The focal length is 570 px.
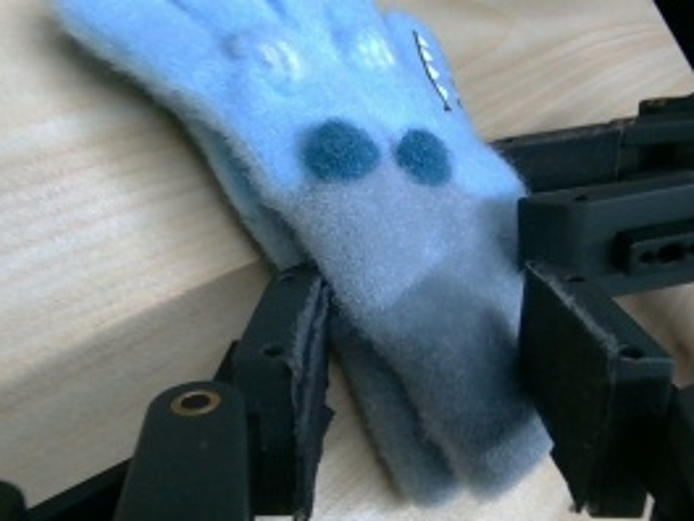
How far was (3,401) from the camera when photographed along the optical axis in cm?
8.0

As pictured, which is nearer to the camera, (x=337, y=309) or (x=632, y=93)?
(x=337, y=309)

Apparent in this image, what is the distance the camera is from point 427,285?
107mm

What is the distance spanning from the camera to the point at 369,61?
0.122 m

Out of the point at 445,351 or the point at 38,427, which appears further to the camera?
the point at 445,351

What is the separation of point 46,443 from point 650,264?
0.109m

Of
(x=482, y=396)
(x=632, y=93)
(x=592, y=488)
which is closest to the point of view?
(x=592, y=488)

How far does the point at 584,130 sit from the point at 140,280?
0.121 metres

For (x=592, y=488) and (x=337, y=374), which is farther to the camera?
(x=337, y=374)

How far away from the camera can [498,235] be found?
0.122 metres

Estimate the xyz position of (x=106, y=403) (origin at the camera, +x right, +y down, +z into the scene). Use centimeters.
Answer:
(-3.6, 2.2, 8.8)

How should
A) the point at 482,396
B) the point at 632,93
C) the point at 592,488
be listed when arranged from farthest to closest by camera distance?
the point at 632,93 → the point at 482,396 → the point at 592,488

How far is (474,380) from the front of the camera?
10.0 centimetres

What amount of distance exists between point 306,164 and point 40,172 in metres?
0.043

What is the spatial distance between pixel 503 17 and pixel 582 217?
0.150 m

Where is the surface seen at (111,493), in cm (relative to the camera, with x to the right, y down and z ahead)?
(-2.7, 2.7, 6.6)

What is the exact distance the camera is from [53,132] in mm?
99

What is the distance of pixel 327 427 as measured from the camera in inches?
4.17

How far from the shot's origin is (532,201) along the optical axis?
0.373 ft

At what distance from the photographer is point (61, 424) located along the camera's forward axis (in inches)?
3.28

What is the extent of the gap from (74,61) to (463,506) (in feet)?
0.381

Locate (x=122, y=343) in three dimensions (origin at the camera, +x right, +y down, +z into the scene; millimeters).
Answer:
(-36, 13, 92)
